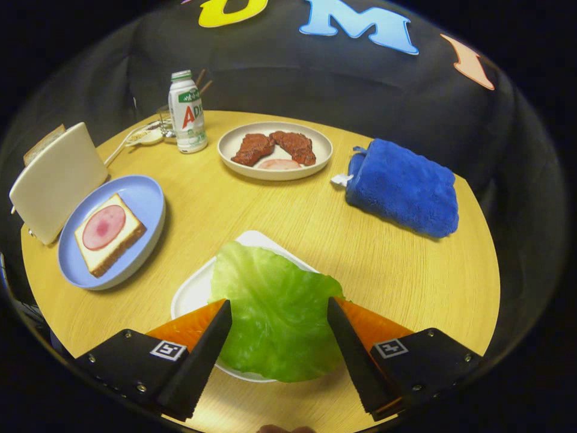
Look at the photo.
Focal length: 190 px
Question: Along the viewing direction, how far away is the spot at (285, 121)?
[A] 56.6cm
[B] 29.6cm
Answer: A

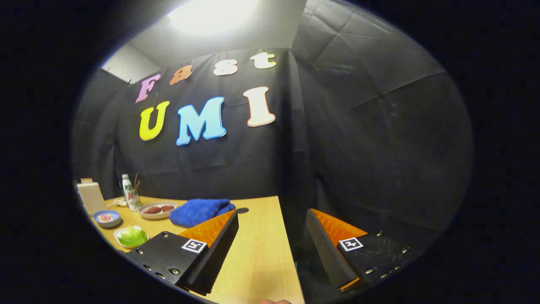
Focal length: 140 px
Question: Along the viewing direction, how far away is the spot at (336, 79)?
[A] 98.9cm
[B] 46.1cm
Answer: B

